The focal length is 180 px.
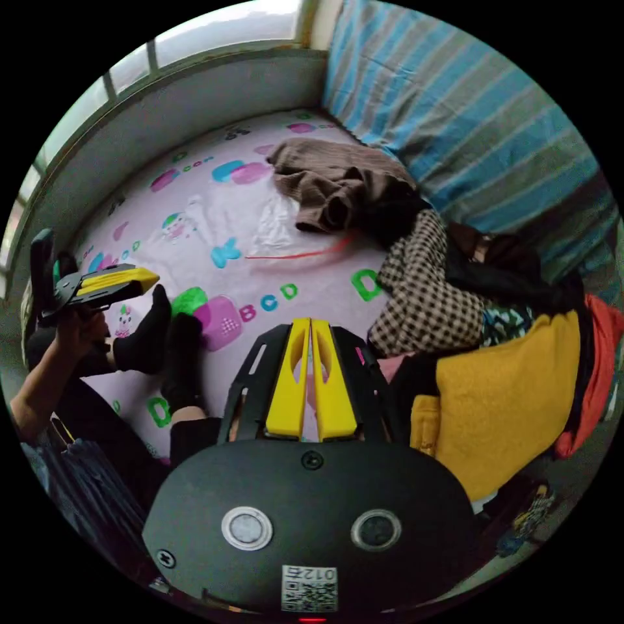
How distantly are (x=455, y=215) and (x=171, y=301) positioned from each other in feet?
3.09

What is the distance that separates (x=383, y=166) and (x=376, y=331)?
2.041 ft

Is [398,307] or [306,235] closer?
[398,307]

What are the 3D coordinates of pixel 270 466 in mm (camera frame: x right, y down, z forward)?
(-12, 43, 41)

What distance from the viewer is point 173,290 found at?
42.6 centimetres

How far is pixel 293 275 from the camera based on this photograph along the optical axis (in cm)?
47.5

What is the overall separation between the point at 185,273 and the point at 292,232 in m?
0.33

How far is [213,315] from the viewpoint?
43.2 centimetres

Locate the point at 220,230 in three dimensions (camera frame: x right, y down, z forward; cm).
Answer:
(-27.8, -26.1, 47.2)

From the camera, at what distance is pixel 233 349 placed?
0.43 m

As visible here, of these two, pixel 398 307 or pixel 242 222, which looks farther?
pixel 242 222

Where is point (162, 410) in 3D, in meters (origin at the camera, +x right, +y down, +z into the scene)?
(-0.423, 0.261, 0.363)

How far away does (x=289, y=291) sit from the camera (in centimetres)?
46.6

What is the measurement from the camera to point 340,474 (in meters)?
0.04

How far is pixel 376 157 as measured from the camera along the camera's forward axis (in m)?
0.53

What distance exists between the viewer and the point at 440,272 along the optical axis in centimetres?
41.1

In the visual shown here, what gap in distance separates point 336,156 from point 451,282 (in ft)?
1.94

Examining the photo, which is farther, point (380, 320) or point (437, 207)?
point (437, 207)

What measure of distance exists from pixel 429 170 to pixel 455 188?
4.42 inches

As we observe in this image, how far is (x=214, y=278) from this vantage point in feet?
1.46

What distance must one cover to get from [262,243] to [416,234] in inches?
17.68
